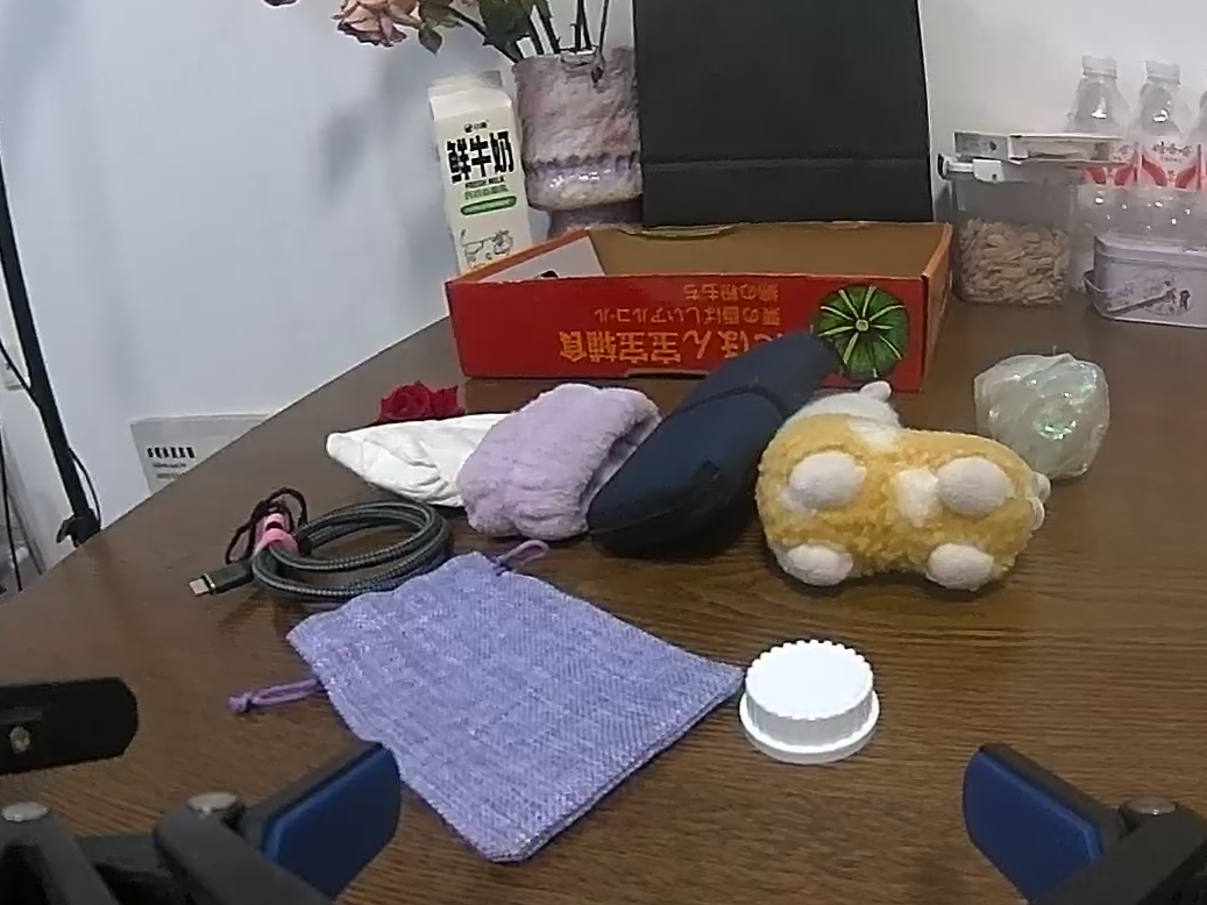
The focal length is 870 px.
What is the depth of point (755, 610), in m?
0.310
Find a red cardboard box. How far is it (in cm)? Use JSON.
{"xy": [608, 304], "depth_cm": 53.4}
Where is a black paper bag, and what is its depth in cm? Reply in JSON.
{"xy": [782, 83], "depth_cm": 64.8}
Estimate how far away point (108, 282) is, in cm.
108.9
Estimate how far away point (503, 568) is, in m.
0.343
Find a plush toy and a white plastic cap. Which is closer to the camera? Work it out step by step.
Plush toy: pixel (859, 492), depth ≈ 29.2 cm
White plastic cap: pixel (808, 707), depth ≈ 23.7 cm
Compare the depths: 23.7 < 29.2
Closer: white plastic cap
